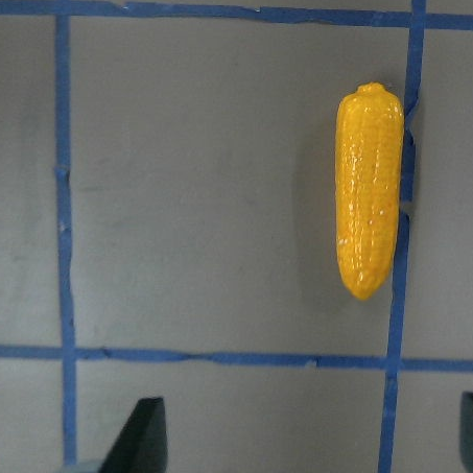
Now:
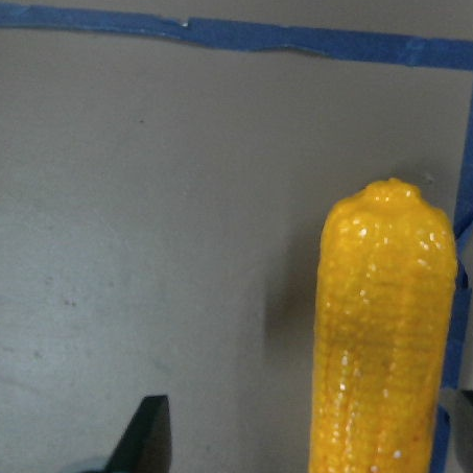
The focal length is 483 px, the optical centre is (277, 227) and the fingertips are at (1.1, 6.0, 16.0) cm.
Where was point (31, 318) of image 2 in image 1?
[180, 177]
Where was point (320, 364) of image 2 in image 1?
[340, 174]
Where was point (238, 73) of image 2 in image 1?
[287, 35]
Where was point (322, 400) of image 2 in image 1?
[343, 193]
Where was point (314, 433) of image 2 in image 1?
[339, 213]
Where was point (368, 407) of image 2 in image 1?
[366, 190]
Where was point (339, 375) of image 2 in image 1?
[351, 177]
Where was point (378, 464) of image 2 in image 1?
[372, 219]
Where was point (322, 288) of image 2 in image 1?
[340, 136]
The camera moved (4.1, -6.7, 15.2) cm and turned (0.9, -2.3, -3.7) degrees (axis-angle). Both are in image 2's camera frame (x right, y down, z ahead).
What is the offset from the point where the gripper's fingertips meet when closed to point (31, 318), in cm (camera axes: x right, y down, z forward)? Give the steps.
Same point in image 1: (180, 177)
Lens distortion: small
With the camera's turn undone = (180, 177) rotated by (-0.9, 2.3, 3.7) degrees = (203, 180)
Disparity in x = 203 - 31 = 172 px
Pixels from centre = 203 - 277 = -74 px
Depth = (focal length * move right - pixels from centre * move ahead) / disparity = (483 * 4.1 - (-74) * 15.2) / 172 = (1980.3 - (-1124.8)) / 172 = 3105.1 / 172 = 18.1 cm
Right of the camera = (x - centre x) * depth / focal length = (31 - 277) * 18.1 / 483 = -9.2 cm
Down from the camera = (y - centre y) * depth / focal length = (318 - 227) * 18.1 / 483 = 3.4 cm
From the fingertips = (right, down, depth) - fingertips = (-9.2, 3.4, 18.1) - (1.1, 6.0, 16.0) = (-10.3, -2.6, 2.1) cm
If I closed now, would that point be between the fingertips? no
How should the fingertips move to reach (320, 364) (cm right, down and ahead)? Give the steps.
Same point in image 1: (340, 174)
Lens distortion: small
With the camera's turn undone = (340, 174) rotated by (-0.9, 2.3, 3.7) degrees = (363, 186)
Disparity in y = 186 - 364 = -178 px
Pixels from centre = 186 - 227 = -41 px
Depth = (focal length * move down - pixels from centre * move ahead) / disparity = (483 * (-6.7) - (-41) * 15.2) / (-178) = (-3236.1 - (-623.2)) / (-178) = -2612.9 / (-178) = 14.7 cm
Right of the camera = (x - centre x) * depth / focal length = (320 - 277) * 14.7 / 483 = 1.3 cm
Down from the camera = (y - centre y) * depth / focal length = (364 - 227) * 14.7 / 483 = 4.2 cm
From the fingertips = (right, down, depth) - fingertips = (1.3, 4.2, 14.7) - (1.1, 6.0, 16.0) = (0.2, -1.8, -1.3) cm
If I closed now, would that point be between the fingertips? no
